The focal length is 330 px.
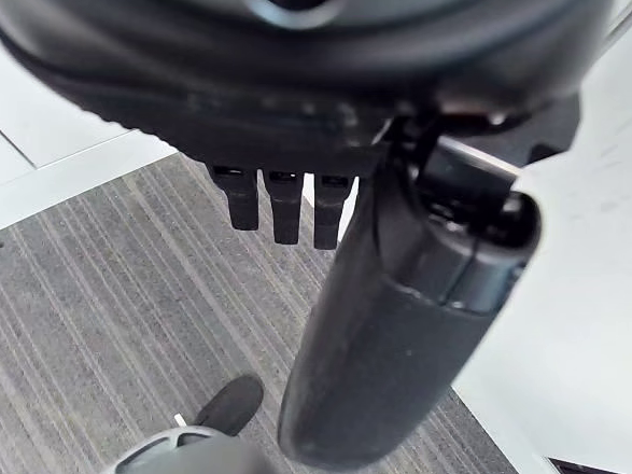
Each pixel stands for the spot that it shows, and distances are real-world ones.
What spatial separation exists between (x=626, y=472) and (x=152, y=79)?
60.1 centimetres

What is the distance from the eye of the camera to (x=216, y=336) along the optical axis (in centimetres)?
61.4

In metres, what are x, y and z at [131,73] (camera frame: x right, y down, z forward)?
(-0.027, -0.024, 0.051)

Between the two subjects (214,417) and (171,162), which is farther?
(171,162)

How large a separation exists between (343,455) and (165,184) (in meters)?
0.73

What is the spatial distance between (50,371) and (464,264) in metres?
0.72

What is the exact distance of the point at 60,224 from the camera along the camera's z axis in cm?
65.5

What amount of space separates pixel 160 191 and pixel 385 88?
74.0 cm

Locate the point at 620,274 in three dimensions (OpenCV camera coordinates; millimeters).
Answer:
(248, 30, 248)

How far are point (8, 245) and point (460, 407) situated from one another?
89.8cm

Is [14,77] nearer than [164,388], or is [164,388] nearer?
[14,77]

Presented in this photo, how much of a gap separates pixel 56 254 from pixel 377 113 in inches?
29.84

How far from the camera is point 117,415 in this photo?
551 millimetres

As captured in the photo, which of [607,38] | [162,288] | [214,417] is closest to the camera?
[607,38]

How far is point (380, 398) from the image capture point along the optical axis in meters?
0.06

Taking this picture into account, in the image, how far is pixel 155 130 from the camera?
65mm

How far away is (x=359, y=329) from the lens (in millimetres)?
57

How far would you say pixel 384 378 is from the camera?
2.30 inches

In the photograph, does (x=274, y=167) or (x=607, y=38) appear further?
(x=607, y=38)

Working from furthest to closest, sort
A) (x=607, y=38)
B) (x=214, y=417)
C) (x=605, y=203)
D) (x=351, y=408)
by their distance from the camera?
(x=214, y=417), (x=605, y=203), (x=607, y=38), (x=351, y=408)

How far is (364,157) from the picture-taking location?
2.46 inches

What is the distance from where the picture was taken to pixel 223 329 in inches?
24.42

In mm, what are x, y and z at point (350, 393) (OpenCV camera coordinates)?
(7, 31, 63)
